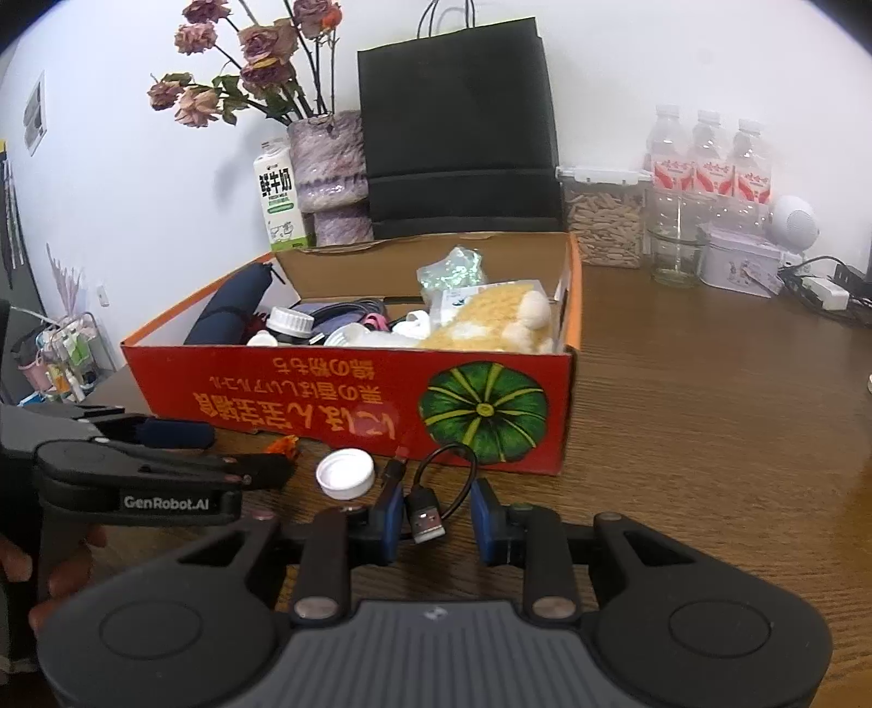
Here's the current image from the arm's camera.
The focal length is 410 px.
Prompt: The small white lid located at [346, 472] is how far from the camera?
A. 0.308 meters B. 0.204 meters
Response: B

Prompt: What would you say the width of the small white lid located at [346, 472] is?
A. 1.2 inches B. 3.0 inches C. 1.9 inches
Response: A

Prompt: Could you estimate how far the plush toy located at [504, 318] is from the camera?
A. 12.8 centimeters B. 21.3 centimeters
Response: B

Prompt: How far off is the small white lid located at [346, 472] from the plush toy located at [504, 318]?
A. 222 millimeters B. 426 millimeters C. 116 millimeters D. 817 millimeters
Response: C

